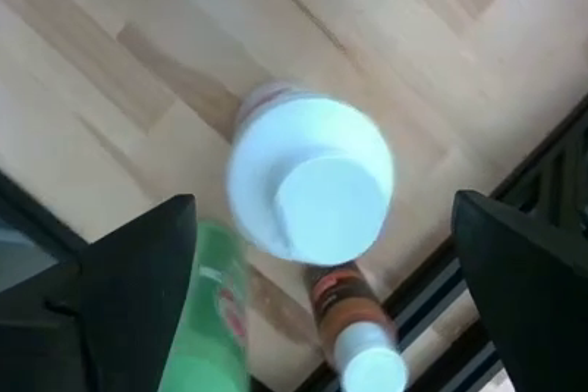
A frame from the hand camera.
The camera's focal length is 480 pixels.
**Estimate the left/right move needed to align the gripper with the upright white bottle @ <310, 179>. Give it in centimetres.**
0.6 cm to the left.

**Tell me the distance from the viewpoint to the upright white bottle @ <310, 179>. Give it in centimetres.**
11.0 cm.

